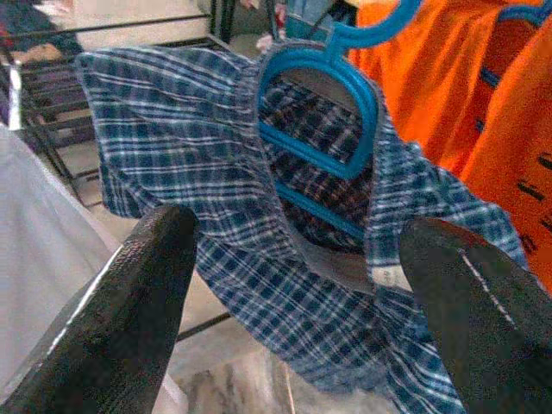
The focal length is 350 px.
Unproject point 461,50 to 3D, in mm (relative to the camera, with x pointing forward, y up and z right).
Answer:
(332, 149, 173)

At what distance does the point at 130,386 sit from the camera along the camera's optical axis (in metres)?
0.06

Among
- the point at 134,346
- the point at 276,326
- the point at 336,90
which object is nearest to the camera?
the point at 134,346

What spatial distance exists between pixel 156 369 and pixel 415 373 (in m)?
0.20

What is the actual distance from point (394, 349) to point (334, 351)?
64mm

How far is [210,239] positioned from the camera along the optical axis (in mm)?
277

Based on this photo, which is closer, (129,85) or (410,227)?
(410,227)

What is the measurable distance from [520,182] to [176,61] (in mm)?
306

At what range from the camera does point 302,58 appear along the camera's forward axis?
0.20 meters

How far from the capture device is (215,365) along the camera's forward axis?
872 mm

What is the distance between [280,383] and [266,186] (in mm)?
762

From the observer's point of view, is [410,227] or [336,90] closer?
[410,227]

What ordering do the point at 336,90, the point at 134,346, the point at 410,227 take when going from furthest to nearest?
the point at 336,90
the point at 410,227
the point at 134,346

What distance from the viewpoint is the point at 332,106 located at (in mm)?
220

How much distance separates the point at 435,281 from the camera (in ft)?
0.27

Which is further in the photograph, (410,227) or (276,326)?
(276,326)

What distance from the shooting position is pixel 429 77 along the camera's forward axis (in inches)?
14.38

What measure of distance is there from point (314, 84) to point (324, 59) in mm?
18

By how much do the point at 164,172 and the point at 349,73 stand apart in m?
0.14

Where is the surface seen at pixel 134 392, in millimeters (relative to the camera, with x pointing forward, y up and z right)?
(64, -34, -27)

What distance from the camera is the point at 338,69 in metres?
0.20

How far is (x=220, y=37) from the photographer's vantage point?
3.322 ft

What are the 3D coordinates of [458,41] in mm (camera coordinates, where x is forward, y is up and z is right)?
(331, 157, 170)
